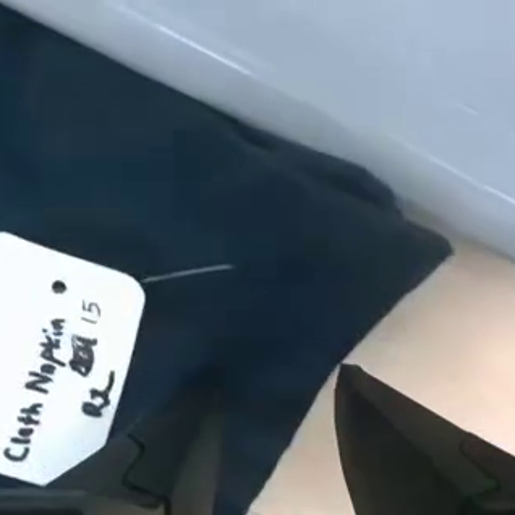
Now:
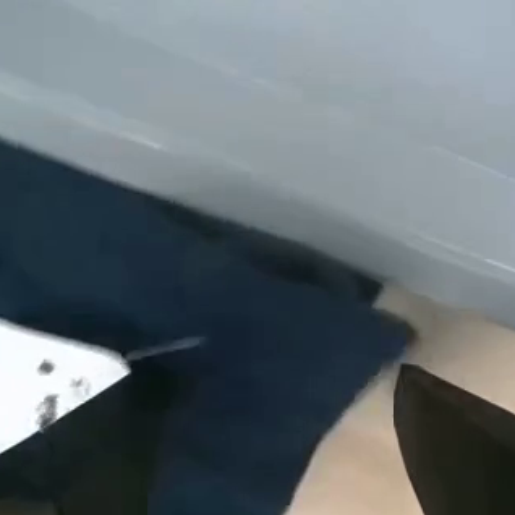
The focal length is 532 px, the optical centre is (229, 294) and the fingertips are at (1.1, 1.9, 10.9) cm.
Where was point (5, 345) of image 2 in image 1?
[16, 262]
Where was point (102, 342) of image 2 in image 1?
[121, 267]
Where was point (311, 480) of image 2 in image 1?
[307, 426]
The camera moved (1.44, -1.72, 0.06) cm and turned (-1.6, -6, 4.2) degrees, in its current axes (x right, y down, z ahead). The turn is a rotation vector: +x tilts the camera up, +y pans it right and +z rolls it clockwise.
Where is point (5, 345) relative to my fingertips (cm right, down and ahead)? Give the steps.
In image 1: (16, 262)
Lens distortion: small
With the camera's turn undone = (16, 262) rotated by (1.6, 6, -4.2) degrees = (76, 262)
Disparity in y = 262 − 345 = -83 px
Pixels from centre = 262 − 294 = -32 px
Depth = (focal length × move down − pixels from centre × move ahead) / disparity = (532 × (-1.72) − (-32) × 0.06) / (-83) = (-915.04 − (-1.92)) / (-83) = -913.12 / (-83) = 11.0 cm
Right of the camera = (x − centre x) × depth / focal length = (5 − 229) × 11.0 / 532 = -4.6 cm
Down from the camera = (y − centre y) × depth / focal length = (345 − 294) × 11.0 / 532 = 1.1 cm
Offset = (right, down, depth) − fingertips = (-4.6, 1.1, 11.0) − (1.1, 1.9, 10.9) = (-5.7, -0.8, 0.1) cm
Between the fingers? no
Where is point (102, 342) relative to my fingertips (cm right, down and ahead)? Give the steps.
In image 1: (121, 267)
Lens distortion: small
With the camera's turn undone = (121, 267) rotated by (1.6, 6, -4.2) degrees = (176, 258)
Disparity in y = 258 − 342 = -84 px
Pixels from centre = 258 − 294 = -36 px
Depth = (focal length × move down − pixels from centre × move ahead) / disparity = (532 × (-1.72) − (-36) × 0.06) / (-84) = (-915.04 − (-2.16)) / (-84) = -912.88 / (-84) = 10.9 cm
Right of the camera = (x − centre x) × depth / focal length = (102 − 229) × 10.9 / 532 = -2.6 cm
Down from the camera = (y − centre y) × depth / focal length = (342 − 294) × 10.9 / 532 = 1.0 cm
Offset = (right, down, depth) − fingertips = (-2.6, 1.0, 10.9) − (1.1, 1.9, 10.9) = (-3.7, -0.9, 0.0) cm
Between the fingers? maybe
